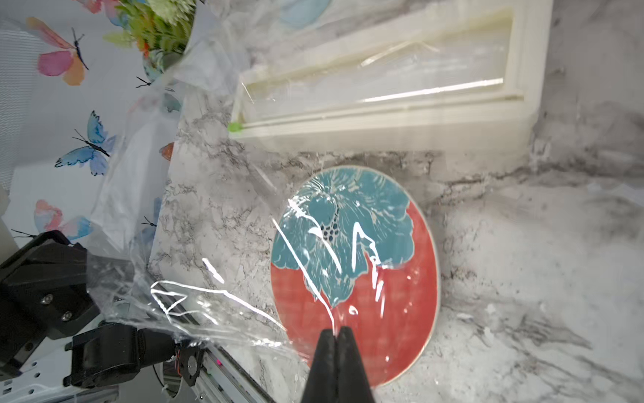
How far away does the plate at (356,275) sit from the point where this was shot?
approximately 26 cm
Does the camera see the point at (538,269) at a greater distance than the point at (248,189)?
no
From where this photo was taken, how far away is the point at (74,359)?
approximately 37 cm
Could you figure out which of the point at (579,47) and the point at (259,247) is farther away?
the point at (259,247)
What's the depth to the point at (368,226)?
approximately 26 cm
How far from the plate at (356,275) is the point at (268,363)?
approximately 20 cm
